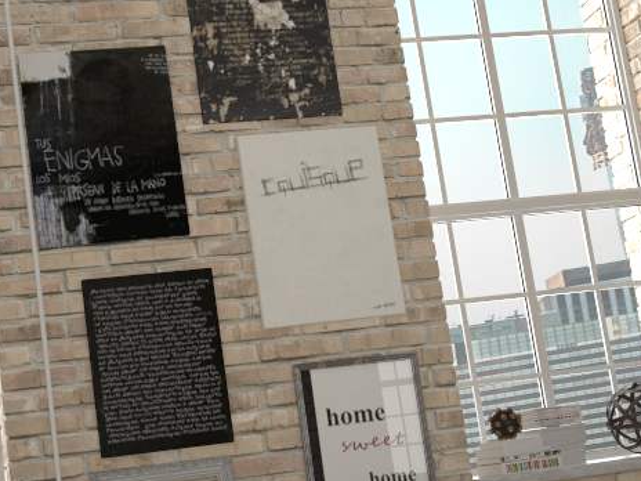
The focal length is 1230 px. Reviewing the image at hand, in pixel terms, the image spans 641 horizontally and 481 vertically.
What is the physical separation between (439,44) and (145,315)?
224cm

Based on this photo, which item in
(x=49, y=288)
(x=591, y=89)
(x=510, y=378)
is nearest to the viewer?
(x=49, y=288)

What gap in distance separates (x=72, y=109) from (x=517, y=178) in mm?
2293

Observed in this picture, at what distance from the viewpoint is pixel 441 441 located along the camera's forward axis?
16.1ft

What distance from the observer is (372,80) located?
5.16m

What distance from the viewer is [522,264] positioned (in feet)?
19.4

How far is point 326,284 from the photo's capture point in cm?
488

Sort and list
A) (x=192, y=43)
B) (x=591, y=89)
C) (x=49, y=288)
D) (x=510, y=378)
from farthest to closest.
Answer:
(x=591, y=89), (x=510, y=378), (x=192, y=43), (x=49, y=288)

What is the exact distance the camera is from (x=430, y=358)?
16.3ft

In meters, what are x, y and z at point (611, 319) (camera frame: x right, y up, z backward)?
(1.38, -0.38, -5.99)

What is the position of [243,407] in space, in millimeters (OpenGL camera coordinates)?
(-296, -641, -4713)

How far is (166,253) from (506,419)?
5.15ft

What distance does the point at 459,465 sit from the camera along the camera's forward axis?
4891mm

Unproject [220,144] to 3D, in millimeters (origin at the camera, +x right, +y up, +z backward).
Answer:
(-402, 383, -4918)

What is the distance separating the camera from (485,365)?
18.9 ft

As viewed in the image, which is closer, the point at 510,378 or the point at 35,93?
the point at 35,93

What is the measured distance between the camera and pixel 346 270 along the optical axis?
4912 mm

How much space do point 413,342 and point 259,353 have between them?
2.08 feet

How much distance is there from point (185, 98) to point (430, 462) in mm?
1735

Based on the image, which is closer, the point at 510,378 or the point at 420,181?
the point at 420,181

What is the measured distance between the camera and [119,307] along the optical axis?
464cm

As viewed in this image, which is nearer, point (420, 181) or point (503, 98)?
point (420, 181)

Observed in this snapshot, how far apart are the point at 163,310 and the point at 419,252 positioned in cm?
108
